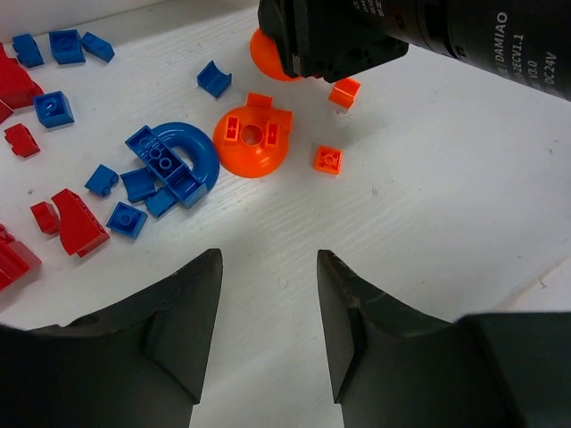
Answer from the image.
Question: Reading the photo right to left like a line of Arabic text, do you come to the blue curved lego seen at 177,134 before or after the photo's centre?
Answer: After.

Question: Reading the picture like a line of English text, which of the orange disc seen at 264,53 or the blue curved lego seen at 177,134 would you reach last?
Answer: The orange disc.

